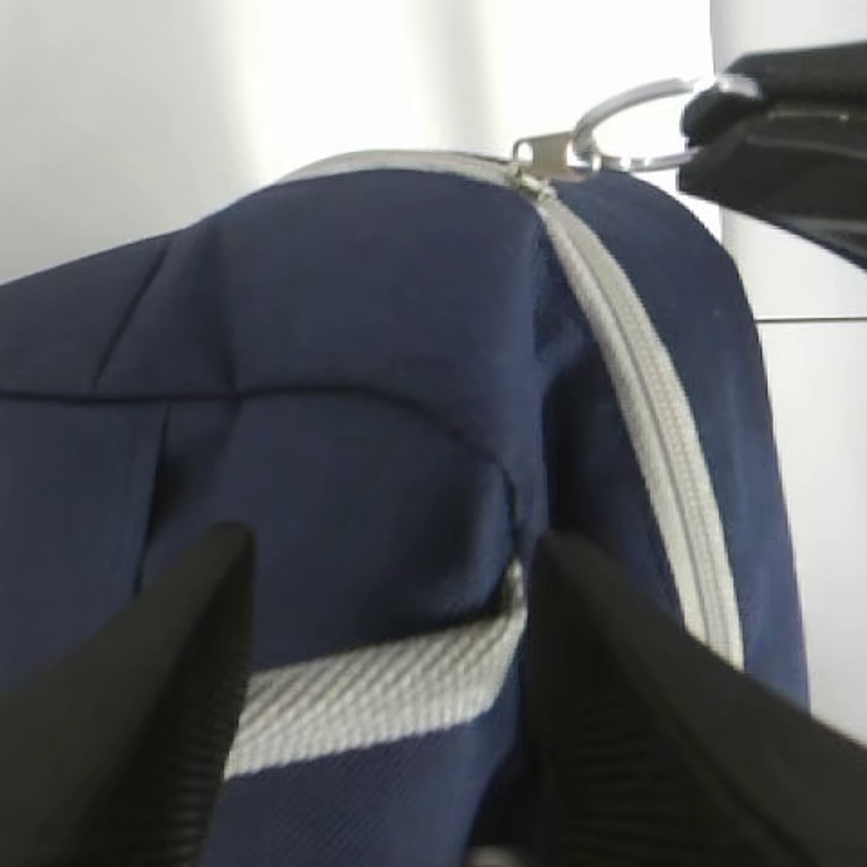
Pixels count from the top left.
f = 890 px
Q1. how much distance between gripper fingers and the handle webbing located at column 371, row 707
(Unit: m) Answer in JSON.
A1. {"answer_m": 0.013}

